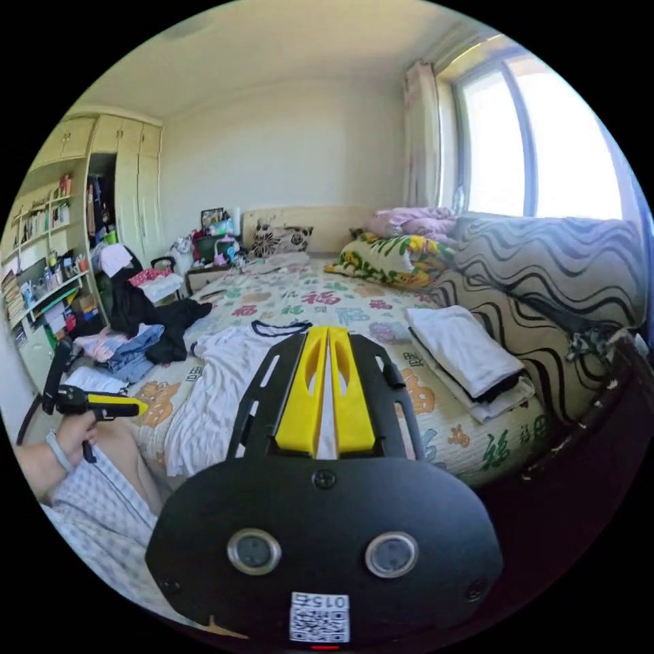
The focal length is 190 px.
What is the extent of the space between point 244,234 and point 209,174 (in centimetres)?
99.4

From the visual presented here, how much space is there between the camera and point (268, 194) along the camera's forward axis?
1832 mm

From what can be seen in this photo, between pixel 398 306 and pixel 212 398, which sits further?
pixel 398 306

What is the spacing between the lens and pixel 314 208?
1.90 meters

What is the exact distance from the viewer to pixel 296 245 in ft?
5.96

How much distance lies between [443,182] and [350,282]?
1.20 m

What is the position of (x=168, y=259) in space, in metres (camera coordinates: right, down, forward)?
(-1.483, -0.665, 1.347)

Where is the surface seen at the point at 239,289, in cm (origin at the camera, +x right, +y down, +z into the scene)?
(-57.7, -27.2, 116.0)

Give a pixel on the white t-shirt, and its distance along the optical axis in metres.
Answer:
(218, 381), 0.457 metres

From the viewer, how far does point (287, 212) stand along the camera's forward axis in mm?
1902

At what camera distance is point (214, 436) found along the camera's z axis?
31.9cm

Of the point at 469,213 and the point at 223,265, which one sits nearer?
the point at 469,213

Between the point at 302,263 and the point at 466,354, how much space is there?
4.983 feet

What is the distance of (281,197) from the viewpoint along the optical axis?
1860mm

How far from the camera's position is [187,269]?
1.73 m

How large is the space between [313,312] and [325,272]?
0.73m

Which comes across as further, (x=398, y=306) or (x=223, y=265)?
(x=223, y=265)

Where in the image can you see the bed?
(436, 415)

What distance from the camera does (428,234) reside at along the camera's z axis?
1.02 metres
